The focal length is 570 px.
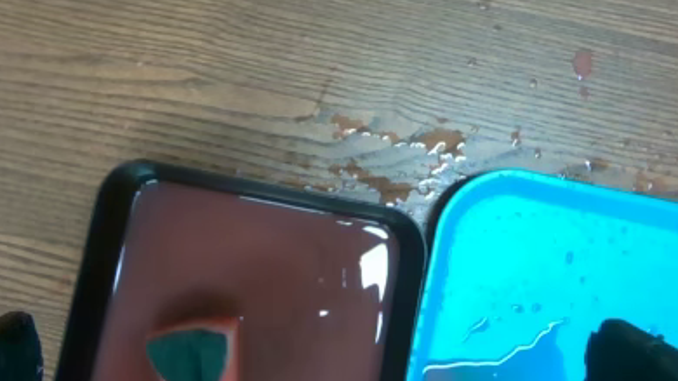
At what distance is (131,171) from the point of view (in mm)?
344

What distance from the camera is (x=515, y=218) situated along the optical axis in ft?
1.20

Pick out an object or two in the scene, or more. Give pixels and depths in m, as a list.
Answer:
- black-rimmed dark red tray (277, 263): 0.354 m
- green-and-red sponge (192, 378): 0.346 m

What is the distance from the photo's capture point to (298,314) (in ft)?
1.16

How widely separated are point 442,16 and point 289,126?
128 mm

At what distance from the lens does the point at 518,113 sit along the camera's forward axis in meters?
0.37

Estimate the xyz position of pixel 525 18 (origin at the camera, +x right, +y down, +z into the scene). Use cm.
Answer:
(12.7, -11.7, 38.0)

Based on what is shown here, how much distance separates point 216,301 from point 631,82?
0.31m

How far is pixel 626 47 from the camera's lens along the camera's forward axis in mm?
383

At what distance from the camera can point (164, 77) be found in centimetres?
36.3

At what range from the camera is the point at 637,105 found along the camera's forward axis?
0.38 meters

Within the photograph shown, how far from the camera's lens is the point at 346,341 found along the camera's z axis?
0.35 m

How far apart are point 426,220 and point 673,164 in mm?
169

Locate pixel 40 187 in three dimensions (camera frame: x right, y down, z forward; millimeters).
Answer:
(-190, -2, 352)

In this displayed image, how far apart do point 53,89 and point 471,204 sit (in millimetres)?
281
